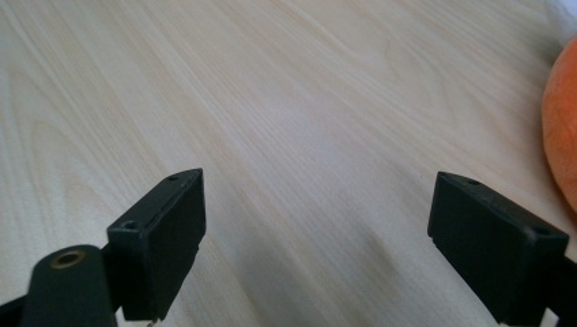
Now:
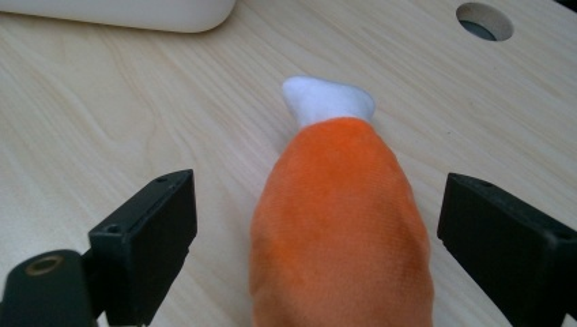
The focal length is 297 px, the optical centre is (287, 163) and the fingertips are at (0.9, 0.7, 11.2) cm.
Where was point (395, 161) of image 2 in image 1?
out of view
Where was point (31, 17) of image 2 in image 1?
out of view
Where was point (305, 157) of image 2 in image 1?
out of view
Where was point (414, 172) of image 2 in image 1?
out of view
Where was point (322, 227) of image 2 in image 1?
out of view
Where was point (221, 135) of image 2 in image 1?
[453, 51]
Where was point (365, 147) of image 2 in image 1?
out of view
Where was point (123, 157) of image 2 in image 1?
[367, 64]
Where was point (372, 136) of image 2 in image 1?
out of view
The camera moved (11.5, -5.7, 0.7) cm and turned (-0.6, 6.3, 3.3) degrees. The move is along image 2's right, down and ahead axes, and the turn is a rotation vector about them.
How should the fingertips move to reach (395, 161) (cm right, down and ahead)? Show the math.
In image 1: out of view, so can't triangulate
Depth by eye ≈ 12.6 cm
Right of the camera = (x − centre x) × depth ÷ focal length = (395 − 287) × 12.6 ÷ 297 = 4.6 cm
Down from the camera = (y − centre y) × depth ÷ focal length = (161 − 163) × 12.6 ÷ 297 = -0.1 cm
From the fingertips = (right, down, depth) − fingertips = (4.6, -0.1, 12.6) − (0.9, 0.7, 11.2) = (3.7, -0.8, 1.4) cm
If I closed now, would that point be between the fingertips? no
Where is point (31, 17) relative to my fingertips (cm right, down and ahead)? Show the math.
In image 1: out of view, so can't triangulate
Depth by eye ≈ 20.4 cm
Right of the camera = (x − centre x) × depth ÷ focal length = (31 − 287) × 20.4 ÷ 297 = -17.6 cm
Down from the camera = (y − centre y) × depth ÷ focal length = (17 − 163) × 20.4 ÷ 297 = -10.0 cm
From the fingertips = (right, down, depth) − fingertips = (-17.6, -10.0, 20.4) − (0.9, 0.7, 11.2) = (-18.5, -10.7, 9.2) cm
If I closed now, would that point be between the fingertips? no
